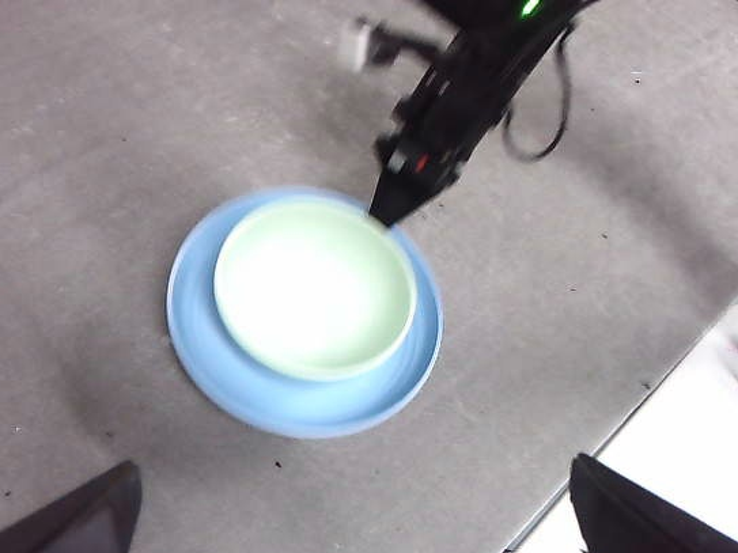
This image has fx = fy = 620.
Hey, is the hand aimed at the bowl at [315, 286] to within about 0.04 m? -> no
Tell me the along-axis distance from the gripper's tips to the bowl at [315, 286]. Roughly is fine. -> 0.34 m ahead.
If the hand keeps moving straight where it points, how far until the fingertips are level with the plate at [233, 374]? Roughly is fine. -> Around 0.30 m to go.
how far left or right do the fingers have to go to be in line with the plate at [233, 374]
Roughly is fine. -> Roughly 0.09 m left for the plate at [233, 374].
